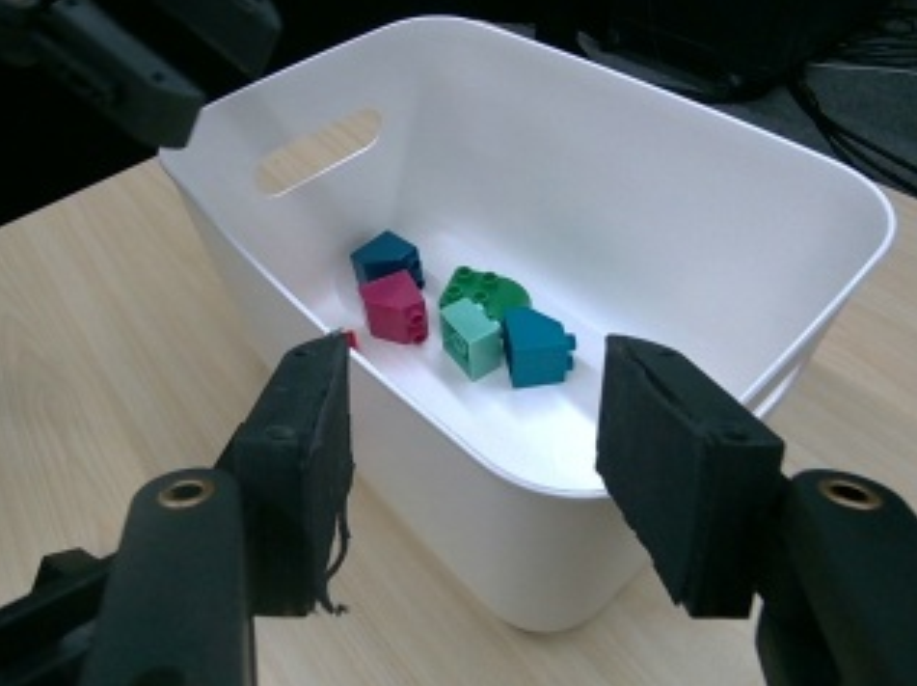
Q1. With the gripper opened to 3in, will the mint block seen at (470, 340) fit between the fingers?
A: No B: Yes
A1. B: Yes

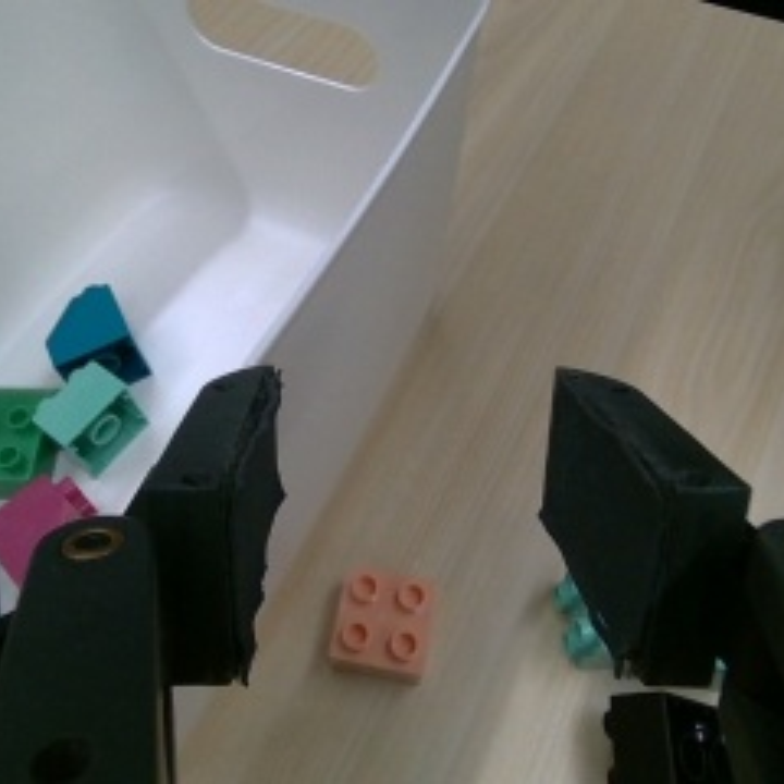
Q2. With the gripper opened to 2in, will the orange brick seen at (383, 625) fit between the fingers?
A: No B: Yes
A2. B: Yes

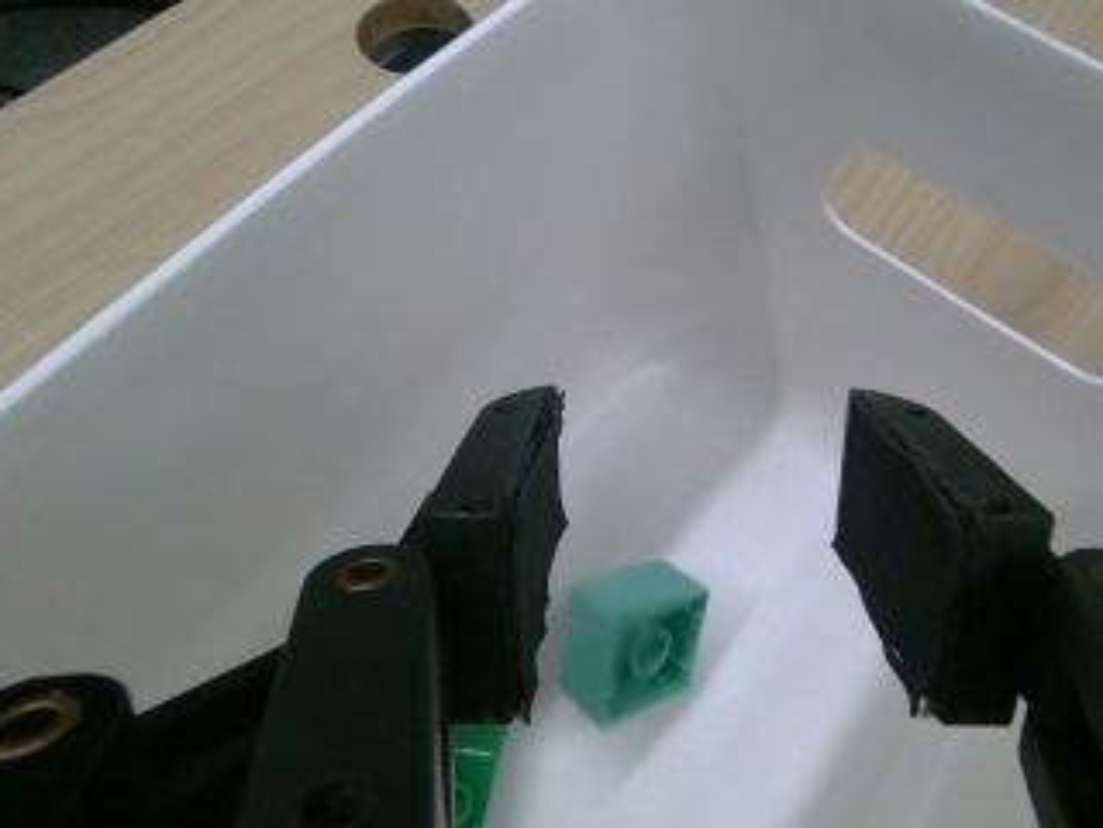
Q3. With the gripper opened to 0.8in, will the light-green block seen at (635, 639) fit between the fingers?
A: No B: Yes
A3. A: No

